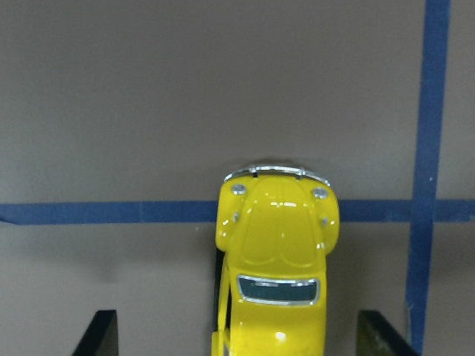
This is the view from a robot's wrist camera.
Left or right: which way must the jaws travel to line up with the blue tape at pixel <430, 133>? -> Right.
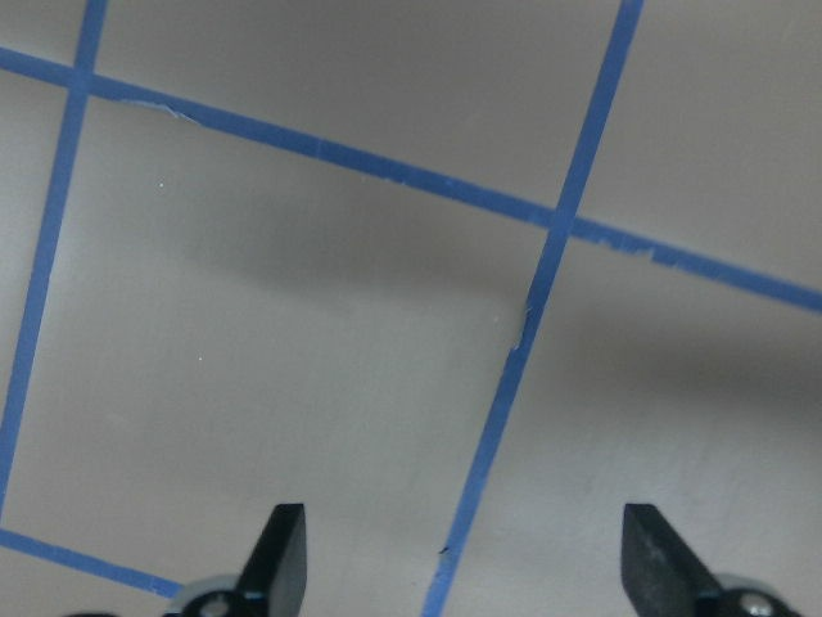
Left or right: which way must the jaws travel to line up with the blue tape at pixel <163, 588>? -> Left.
